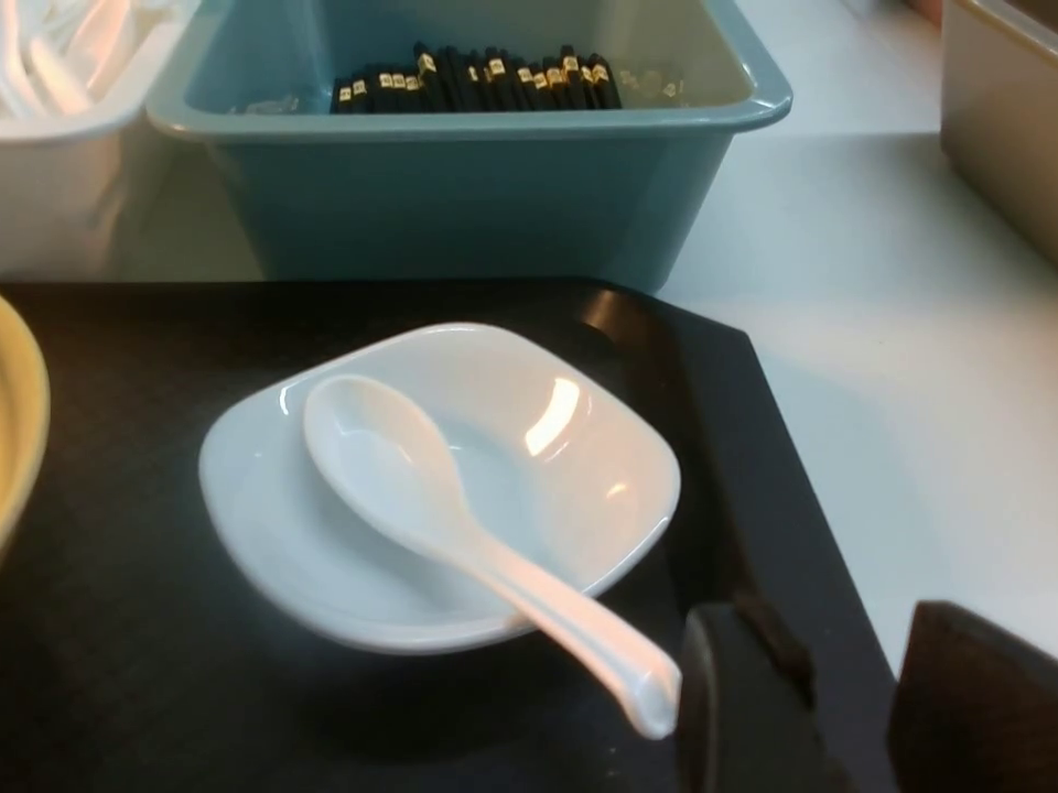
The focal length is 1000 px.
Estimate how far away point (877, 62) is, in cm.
62.4
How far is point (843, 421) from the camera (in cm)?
36.4
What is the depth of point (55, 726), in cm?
25.5
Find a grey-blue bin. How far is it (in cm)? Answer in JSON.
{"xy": [465, 194], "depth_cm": 36.2}
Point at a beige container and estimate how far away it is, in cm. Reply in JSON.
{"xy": [1043, 56], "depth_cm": 38.7}
